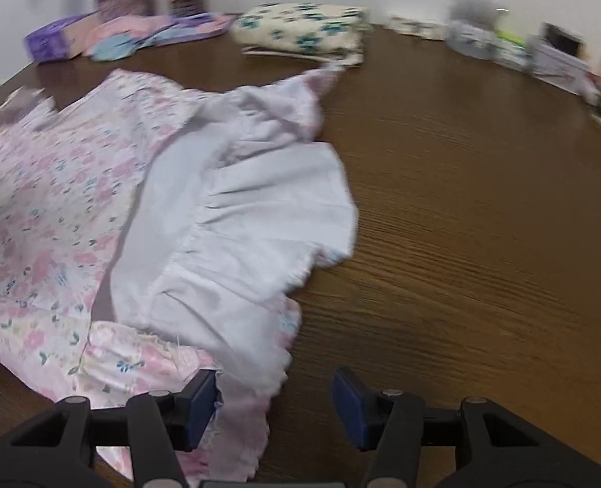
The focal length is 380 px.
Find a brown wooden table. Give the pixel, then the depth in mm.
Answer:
(483,193), 308 mm

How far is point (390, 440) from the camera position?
0.069 metres

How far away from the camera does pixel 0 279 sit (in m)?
0.230

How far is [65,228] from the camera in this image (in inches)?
10.28

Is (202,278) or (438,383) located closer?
(438,383)

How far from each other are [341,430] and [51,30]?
0.754 m

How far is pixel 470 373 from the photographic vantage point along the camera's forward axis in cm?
20.4

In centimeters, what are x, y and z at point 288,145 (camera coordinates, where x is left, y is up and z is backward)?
(0.9, 8.2, -31.2)

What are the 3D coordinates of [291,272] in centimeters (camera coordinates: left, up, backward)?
(0.5, -1.7, -23.4)

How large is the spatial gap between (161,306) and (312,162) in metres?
0.163

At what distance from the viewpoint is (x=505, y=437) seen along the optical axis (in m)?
0.071

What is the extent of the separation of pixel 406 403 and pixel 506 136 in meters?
0.388

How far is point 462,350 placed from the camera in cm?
21.3

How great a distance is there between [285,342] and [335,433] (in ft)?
0.193

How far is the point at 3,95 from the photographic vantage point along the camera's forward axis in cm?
49.8

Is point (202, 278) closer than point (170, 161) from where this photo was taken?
Yes

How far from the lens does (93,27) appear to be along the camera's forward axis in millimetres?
562

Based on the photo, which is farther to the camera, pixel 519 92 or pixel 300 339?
pixel 519 92
